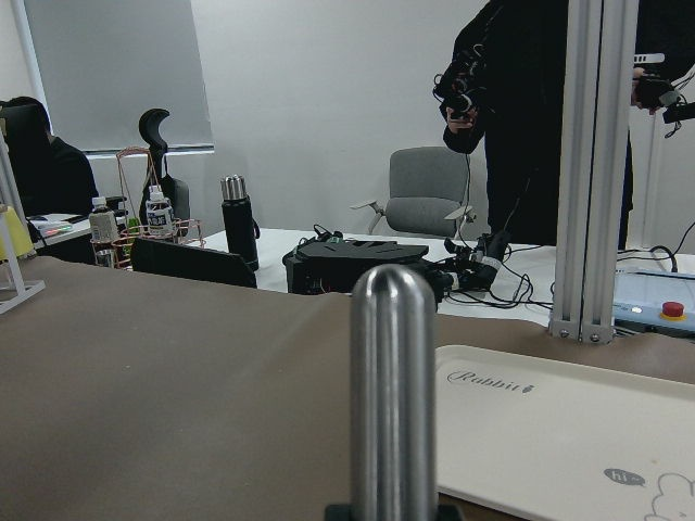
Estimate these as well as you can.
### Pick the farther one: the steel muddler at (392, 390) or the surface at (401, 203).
The surface at (401, 203).

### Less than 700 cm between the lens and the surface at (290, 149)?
Yes.

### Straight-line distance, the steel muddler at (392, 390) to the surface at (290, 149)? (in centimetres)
Approx. 301.6 cm.

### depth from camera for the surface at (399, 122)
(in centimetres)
Approx. 267.2 cm.

